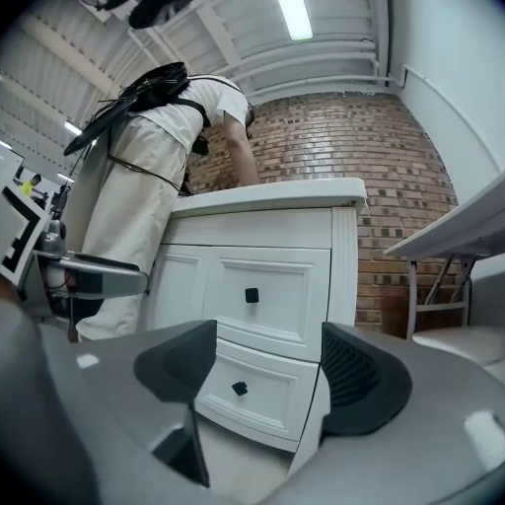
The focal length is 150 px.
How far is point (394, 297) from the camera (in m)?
0.559
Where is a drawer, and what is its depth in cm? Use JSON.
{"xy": [285, 311], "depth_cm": 28.6}
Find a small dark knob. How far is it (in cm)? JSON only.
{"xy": [239, 388], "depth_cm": 25.9}
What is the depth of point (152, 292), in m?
0.443
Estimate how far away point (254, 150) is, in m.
1.131
